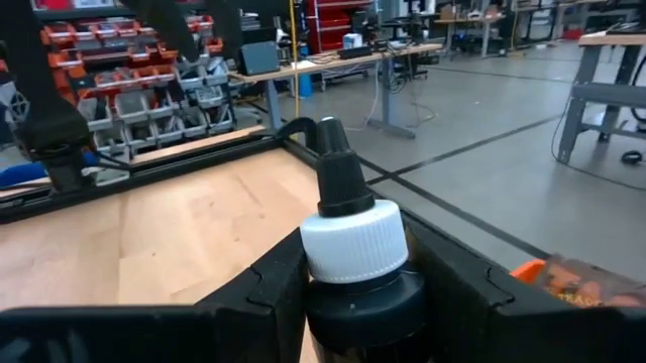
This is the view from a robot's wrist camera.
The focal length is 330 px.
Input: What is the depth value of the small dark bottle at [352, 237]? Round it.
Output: 0.08 m
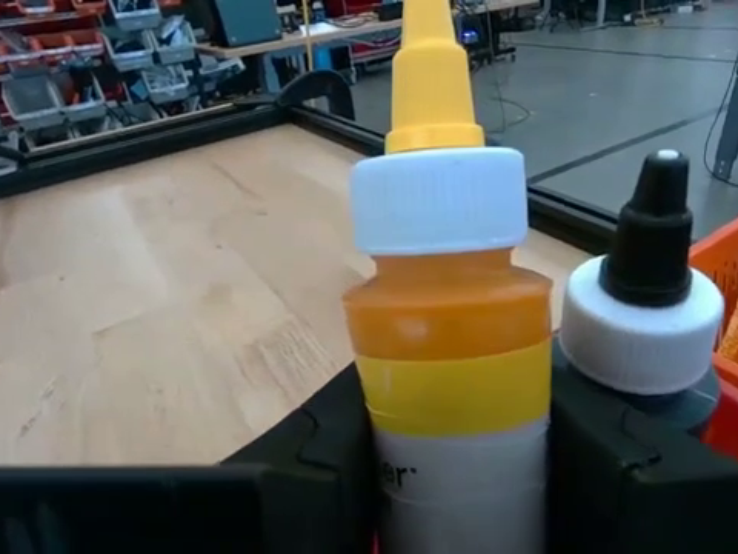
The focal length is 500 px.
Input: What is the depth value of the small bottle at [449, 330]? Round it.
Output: 0.07 m
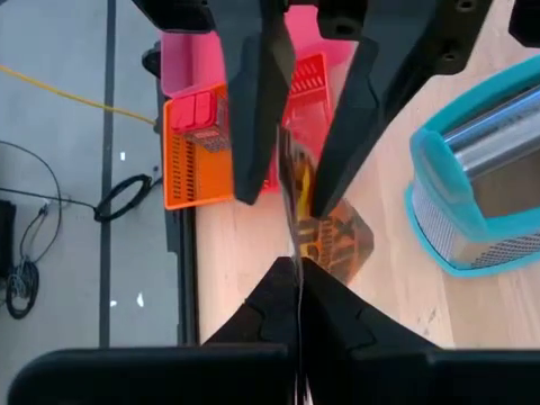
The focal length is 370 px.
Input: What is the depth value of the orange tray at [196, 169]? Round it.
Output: 0.51 m
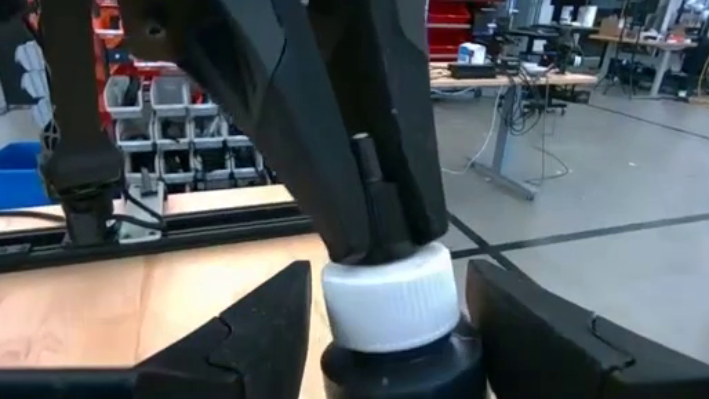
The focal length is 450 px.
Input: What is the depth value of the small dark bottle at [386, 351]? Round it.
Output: 0.08 m
